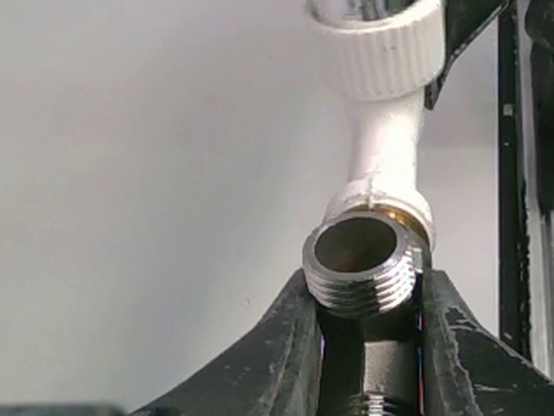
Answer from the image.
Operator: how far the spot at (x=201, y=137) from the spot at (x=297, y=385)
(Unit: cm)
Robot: about 52.5 centimetres
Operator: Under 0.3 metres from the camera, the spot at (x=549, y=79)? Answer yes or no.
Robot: no
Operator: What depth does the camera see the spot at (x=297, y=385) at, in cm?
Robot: about 9.6 centimetres
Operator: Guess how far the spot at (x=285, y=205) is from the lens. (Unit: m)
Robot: about 0.547 metres
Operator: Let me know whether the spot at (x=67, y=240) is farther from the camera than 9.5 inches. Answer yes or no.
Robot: yes
